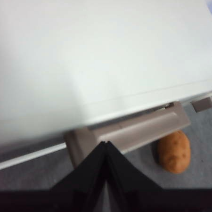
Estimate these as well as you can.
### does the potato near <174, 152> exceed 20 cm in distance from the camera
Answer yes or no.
Yes.

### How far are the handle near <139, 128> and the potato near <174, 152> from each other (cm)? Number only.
25.8

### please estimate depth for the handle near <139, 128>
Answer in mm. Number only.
175

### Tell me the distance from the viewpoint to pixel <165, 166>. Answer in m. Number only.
0.413

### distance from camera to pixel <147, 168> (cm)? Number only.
41.7

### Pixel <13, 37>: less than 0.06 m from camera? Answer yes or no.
No.

